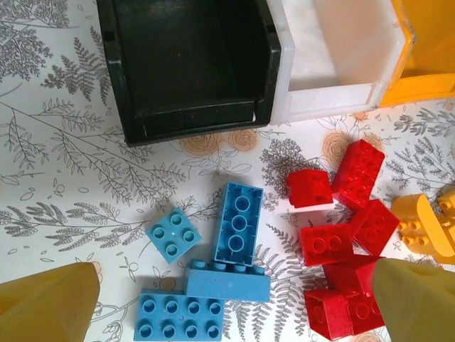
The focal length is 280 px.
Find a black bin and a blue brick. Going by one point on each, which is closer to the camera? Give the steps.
Black bin: at (193, 64), depth: about 26.5 cm
Blue brick: at (169, 315), depth: about 20.0 cm
Depths: 20.0 < 26.5
Closer: blue brick
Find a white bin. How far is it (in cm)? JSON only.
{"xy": [342, 45], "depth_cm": 29.4}
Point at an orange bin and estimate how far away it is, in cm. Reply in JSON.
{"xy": [424, 76], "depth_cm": 27.4}
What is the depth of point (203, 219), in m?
0.240
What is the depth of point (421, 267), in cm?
8.3
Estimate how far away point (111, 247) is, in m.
0.217
